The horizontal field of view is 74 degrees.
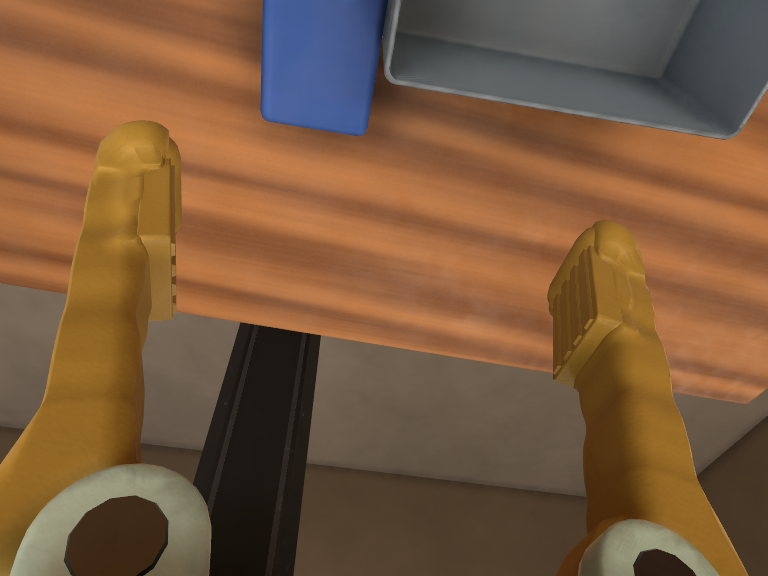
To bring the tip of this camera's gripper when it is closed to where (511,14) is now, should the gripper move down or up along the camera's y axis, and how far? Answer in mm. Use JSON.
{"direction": "up", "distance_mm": 123}

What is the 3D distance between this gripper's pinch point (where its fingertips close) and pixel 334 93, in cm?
14.0

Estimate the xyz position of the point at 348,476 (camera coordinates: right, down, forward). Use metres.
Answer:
(-0.128, 0.679, 1.834)

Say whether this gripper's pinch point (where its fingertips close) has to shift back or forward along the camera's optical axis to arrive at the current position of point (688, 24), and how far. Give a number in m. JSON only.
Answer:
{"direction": "forward", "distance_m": 0.130}

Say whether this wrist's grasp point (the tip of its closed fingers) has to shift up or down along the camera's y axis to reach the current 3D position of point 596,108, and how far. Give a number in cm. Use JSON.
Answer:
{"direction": "up", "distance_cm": 6.1}

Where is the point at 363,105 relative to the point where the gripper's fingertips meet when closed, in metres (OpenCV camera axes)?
(-0.010, -0.073, 0.118)

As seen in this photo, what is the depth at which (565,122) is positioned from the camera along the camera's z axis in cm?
30.3

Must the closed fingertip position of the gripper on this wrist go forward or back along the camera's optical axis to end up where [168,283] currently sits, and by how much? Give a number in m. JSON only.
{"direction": "back", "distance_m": 0.036}

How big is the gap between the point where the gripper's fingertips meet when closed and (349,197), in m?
0.20

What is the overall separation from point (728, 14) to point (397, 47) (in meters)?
0.15

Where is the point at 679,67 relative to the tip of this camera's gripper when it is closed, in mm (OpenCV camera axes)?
(156, -98, 134)

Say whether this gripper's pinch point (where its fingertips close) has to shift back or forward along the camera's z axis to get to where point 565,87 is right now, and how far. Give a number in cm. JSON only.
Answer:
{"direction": "forward", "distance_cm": 10.6}

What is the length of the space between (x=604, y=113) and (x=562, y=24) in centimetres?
7.8

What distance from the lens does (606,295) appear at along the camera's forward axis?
0.11 meters

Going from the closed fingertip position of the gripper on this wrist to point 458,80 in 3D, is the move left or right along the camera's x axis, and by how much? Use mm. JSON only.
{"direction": "right", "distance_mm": 32}

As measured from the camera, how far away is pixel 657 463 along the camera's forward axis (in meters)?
0.08

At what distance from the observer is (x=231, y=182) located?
325mm

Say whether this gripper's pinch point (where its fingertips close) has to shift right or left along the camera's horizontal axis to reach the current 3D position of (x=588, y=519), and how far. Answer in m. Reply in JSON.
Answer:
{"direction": "right", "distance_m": 0.035}

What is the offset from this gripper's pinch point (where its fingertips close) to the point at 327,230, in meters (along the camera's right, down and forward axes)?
(-0.039, -0.022, 0.214)

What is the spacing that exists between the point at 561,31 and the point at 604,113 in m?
0.08
